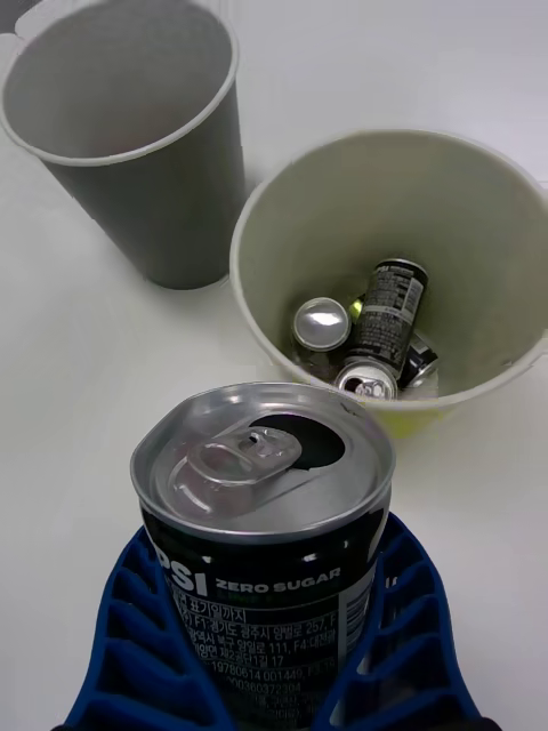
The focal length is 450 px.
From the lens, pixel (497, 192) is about 30.7 centimeters away.
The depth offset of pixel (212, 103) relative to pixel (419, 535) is -7.3 centimeters.
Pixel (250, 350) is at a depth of 51.2 centimeters.
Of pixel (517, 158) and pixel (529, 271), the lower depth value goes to pixel (529, 271).
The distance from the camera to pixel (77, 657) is 41.3 centimeters.
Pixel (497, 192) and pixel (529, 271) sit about 5.9 centimeters from each other.
